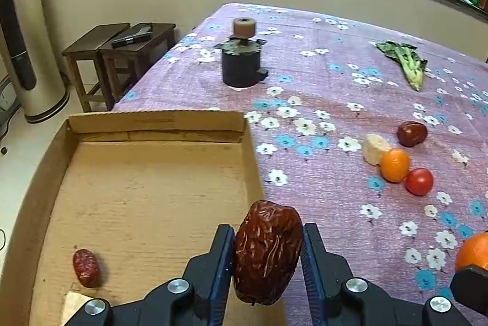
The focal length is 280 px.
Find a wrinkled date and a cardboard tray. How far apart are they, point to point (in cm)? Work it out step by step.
Wrinkled date: at (267, 252), depth ≈ 10.3 cm
Cardboard tray: at (157, 129), depth ≈ 28.6 cm
Gap in the image plane ≈ 13.5 cm
Depth gap = 28.6 − 10.3 = 18.3 cm
Straight-line distance = √(gap in the image plane² + depth gap²) = √(13.5² + 18.3²) = 22.7 cm
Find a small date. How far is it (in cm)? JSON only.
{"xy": [87, 268], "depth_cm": 16.5}
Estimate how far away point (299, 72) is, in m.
0.43
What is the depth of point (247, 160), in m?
0.28
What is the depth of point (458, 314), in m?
0.06
